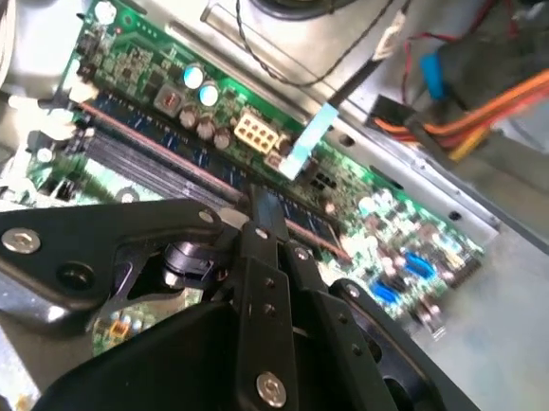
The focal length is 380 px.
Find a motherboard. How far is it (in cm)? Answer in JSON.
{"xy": [168, 127], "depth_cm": 16.4}
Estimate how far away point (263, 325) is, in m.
0.076
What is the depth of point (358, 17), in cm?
16.9
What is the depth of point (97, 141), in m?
0.174
